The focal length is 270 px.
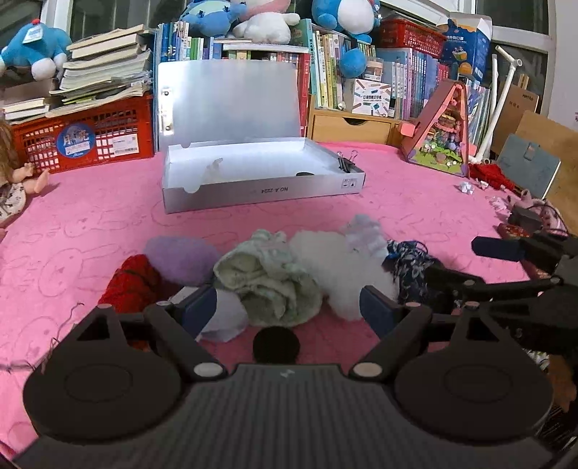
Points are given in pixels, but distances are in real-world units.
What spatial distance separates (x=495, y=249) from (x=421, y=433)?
21.9cm

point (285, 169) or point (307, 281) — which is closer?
point (307, 281)

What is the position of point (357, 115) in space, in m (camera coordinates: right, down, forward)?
(0.179, -0.293, 0.652)

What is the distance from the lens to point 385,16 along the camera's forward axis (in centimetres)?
61.9

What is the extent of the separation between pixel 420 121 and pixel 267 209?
535mm

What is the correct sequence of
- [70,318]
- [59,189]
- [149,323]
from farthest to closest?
[59,189] > [70,318] > [149,323]

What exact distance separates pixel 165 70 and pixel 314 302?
53.0 cm

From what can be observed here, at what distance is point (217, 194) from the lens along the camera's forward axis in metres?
0.34

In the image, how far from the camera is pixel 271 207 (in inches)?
14.24

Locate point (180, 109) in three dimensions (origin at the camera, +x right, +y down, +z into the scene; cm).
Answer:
(-22.2, -24.2, 48.6)

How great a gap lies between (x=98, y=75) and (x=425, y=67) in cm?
88.3

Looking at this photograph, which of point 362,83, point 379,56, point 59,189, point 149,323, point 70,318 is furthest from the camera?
point 379,56

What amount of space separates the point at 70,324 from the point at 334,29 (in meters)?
0.81

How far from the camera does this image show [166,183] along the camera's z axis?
36.2 centimetres

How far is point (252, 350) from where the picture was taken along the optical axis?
179 mm

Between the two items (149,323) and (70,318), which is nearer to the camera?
(149,323)

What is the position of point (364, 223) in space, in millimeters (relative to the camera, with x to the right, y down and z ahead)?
(73, -4, 252)

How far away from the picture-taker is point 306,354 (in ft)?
0.60

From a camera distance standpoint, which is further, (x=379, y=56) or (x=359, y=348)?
(x=379, y=56)

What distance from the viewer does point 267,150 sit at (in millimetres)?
554

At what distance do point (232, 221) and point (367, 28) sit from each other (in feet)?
2.30

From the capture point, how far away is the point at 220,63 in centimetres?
50.1

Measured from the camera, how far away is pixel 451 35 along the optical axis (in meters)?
0.65
